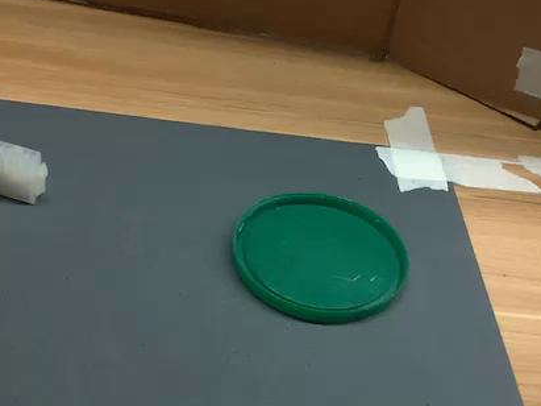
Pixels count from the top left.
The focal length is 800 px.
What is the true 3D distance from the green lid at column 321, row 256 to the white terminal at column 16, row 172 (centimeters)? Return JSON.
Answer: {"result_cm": 15.2}
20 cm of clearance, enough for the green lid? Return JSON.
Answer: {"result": true}
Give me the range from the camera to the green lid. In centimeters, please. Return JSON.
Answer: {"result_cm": 39.6}
